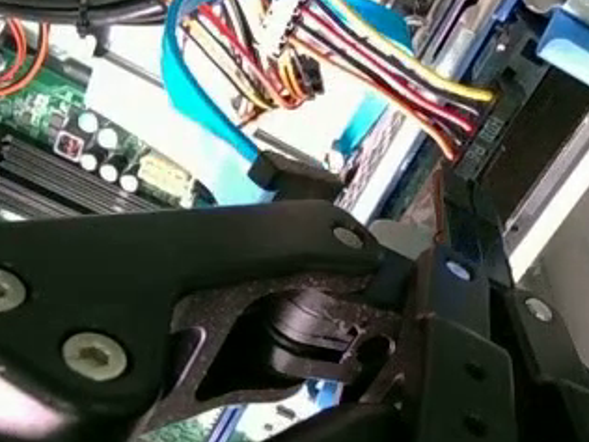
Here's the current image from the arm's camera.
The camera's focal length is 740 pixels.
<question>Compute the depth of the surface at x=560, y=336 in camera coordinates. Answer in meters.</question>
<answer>Its depth is about 0.118 meters.</answer>
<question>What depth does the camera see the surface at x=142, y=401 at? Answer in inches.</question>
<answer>2.8 inches, roughly.</answer>
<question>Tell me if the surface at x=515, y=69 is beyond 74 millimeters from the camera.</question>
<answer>Yes.</answer>
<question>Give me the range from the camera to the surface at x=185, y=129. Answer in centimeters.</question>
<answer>Estimated at 12.2 centimeters.</answer>
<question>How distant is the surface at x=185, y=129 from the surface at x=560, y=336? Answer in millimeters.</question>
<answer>Roughly 70 millimeters.</answer>
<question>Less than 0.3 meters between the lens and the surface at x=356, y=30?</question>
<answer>Yes.</answer>
